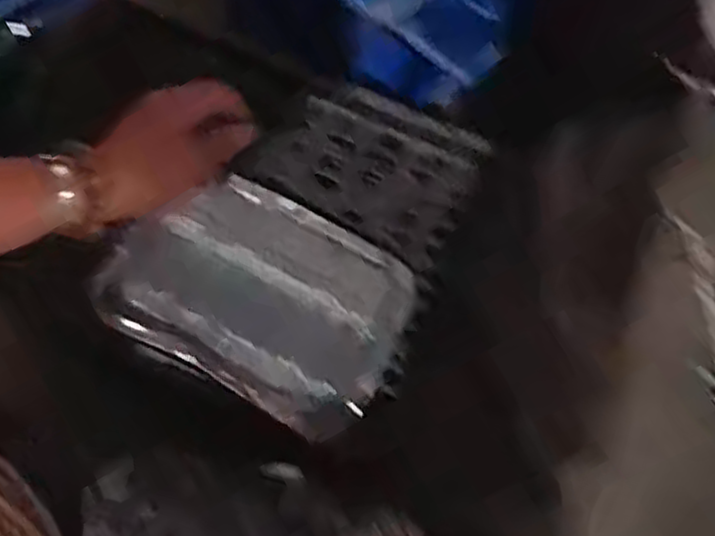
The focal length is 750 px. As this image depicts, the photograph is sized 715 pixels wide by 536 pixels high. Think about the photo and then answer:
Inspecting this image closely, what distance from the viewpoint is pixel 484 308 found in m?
0.765

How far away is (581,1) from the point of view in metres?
1.043

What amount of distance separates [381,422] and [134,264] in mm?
282

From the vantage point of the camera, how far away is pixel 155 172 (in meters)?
0.494

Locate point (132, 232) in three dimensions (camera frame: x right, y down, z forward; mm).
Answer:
(-205, -33, 670)

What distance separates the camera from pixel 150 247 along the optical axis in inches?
26.63

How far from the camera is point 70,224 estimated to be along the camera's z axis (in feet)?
1.541

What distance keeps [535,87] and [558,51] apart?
0.053m

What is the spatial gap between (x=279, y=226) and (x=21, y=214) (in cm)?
28.9

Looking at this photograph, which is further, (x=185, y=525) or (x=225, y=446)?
(x=225, y=446)

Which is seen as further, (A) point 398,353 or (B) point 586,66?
(B) point 586,66

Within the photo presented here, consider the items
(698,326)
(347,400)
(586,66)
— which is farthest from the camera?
(586,66)

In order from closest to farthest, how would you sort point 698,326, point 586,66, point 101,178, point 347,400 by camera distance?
point 698,326 < point 101,178 < point 347,400 < point 586,66

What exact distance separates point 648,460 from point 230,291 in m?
0.465

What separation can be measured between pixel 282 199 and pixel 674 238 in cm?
40.0

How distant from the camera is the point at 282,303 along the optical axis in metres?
0.732

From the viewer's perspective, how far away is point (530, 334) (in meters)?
0.749

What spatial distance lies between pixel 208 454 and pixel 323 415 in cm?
16.1

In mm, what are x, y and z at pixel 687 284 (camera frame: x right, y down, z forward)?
(150, 8, 369)

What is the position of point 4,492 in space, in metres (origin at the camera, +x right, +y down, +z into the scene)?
(-0.207, 0.132, 0.415)

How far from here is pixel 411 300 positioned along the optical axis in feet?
2.269

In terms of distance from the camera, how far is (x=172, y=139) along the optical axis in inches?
19.80

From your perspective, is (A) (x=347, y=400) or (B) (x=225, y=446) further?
(B) (x=225, y=446)
